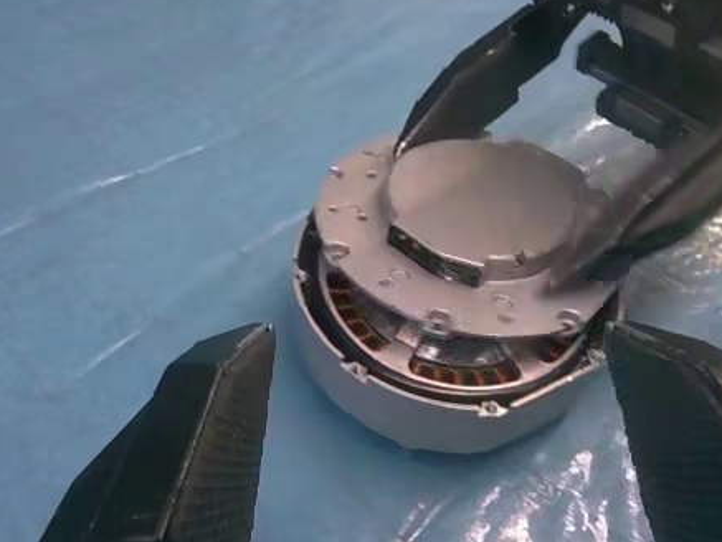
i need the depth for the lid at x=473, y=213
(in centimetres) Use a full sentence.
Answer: The lid at x=473, y=213 appears at a camera distance of 16.8 cm.
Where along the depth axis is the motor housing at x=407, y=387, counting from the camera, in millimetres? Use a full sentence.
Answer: The motor housing at x=407, y=387 has a depth from the camera of 159 mm.
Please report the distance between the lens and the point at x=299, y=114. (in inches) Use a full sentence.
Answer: Looking through the camera, the point at x=299, y=114 is about 11.3 in away.
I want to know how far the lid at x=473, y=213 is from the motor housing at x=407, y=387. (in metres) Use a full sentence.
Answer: The motor housing at x=407, y=387 lies at a distance from the lid at x=473, y=213 of about 0.048 m.
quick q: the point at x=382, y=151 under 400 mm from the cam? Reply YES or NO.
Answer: YES.
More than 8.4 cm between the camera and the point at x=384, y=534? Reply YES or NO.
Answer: YES.
